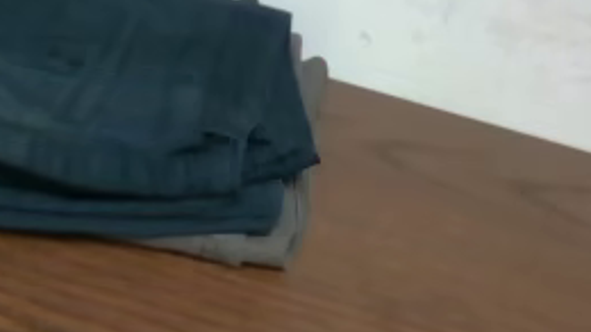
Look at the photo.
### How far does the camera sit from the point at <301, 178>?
45 centimeters

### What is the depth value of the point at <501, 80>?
60 centimeters

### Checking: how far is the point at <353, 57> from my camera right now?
60 centimeters

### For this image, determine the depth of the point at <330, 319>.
36 centimeters

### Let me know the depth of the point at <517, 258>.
45 centimeters

